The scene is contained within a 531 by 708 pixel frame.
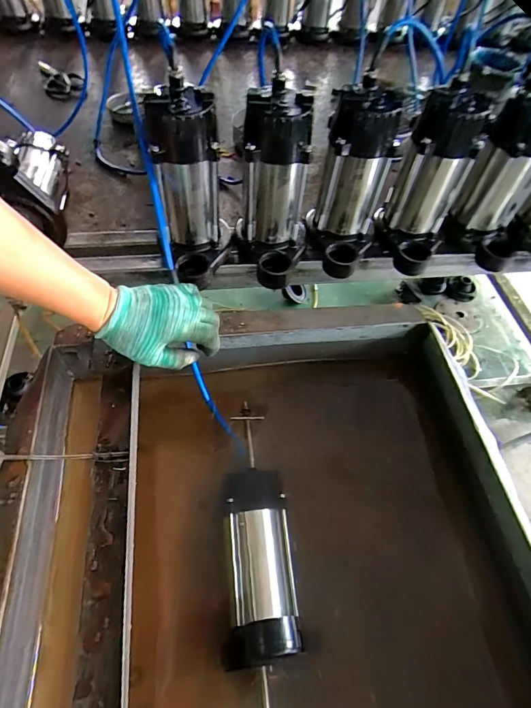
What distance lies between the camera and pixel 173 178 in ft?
1.738

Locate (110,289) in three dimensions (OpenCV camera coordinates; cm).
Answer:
(-18.3, -7.6, 47.1)

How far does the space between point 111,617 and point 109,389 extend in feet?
0.823

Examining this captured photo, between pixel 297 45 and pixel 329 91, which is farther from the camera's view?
pixel 297 45

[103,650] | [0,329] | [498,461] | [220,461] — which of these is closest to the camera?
[103,650]

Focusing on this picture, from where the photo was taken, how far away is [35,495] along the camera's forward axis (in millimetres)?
445

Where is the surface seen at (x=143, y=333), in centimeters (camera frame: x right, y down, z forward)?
(-13.9, -2.4, 45.3)

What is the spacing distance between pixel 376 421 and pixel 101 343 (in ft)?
1.608

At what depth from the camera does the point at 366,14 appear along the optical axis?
1413 mm

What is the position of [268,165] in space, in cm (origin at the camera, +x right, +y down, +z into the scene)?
(0.4, -25.1, 53.0)

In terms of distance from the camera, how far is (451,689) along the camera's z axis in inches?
24.13

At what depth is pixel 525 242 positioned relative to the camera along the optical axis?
72.6 cm

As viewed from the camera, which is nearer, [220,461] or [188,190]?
[188,190]

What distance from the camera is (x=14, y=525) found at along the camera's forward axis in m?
0.417

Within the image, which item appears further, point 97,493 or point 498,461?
point 498,461

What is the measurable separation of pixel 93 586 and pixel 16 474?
152 millimetres

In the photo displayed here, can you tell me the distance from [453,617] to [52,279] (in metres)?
0.789

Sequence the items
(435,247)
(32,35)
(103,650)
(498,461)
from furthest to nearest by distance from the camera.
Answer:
(32,35), (435,247), (498,461), (103,650)

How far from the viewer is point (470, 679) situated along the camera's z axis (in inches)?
24.15

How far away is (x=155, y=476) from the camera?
24.26 inches

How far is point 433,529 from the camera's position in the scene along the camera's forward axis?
726 mm

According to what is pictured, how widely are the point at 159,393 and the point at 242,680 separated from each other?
1.307 feet

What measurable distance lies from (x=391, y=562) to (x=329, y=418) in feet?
0.948
